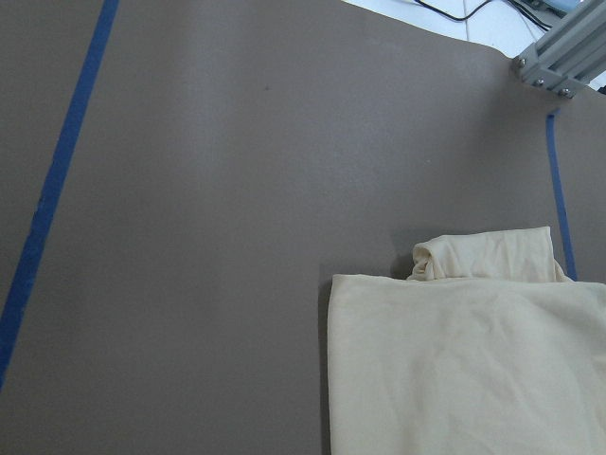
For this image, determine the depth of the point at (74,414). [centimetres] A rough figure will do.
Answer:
23
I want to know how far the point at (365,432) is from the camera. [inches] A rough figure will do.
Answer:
11
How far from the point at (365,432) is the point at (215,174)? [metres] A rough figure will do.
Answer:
0.19
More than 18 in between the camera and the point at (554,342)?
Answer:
no
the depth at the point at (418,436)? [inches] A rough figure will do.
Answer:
11
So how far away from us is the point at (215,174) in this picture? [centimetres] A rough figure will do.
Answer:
30
